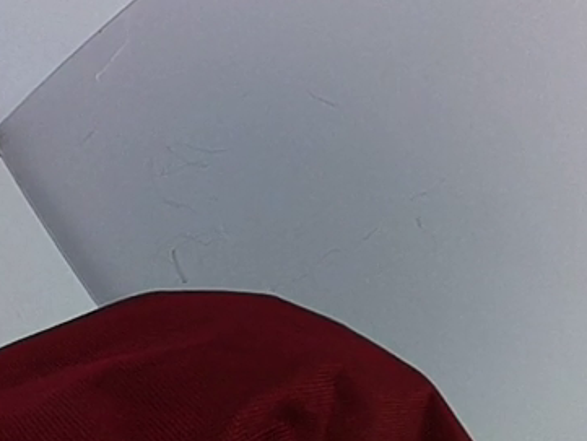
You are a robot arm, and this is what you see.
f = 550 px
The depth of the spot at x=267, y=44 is 24.6 inches.
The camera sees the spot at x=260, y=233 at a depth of 25.9 inches.
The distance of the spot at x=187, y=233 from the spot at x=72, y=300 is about 6.4 inches.
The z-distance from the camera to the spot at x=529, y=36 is 22.9 inches.
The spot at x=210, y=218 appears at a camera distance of 26.1 inches.
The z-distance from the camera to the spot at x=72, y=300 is 24.6 inches.
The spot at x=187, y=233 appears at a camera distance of 26.3 inches.
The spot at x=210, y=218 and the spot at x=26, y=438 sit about 20.9 inches from each other.
